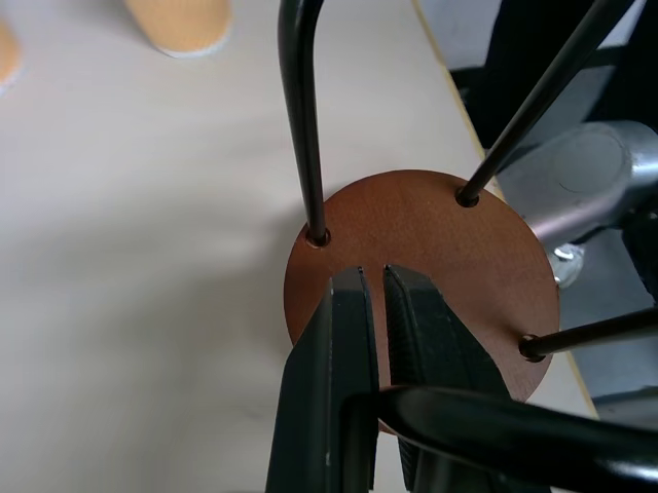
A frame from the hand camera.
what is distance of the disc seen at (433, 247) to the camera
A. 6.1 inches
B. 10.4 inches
A
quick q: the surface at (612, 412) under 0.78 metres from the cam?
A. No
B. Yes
B
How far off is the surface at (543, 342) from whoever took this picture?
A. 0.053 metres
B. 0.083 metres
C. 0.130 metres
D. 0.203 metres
C
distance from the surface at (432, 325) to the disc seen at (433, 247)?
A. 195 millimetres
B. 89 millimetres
B
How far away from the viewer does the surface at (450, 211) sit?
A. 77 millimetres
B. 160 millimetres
B
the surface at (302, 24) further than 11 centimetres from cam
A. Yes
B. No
B
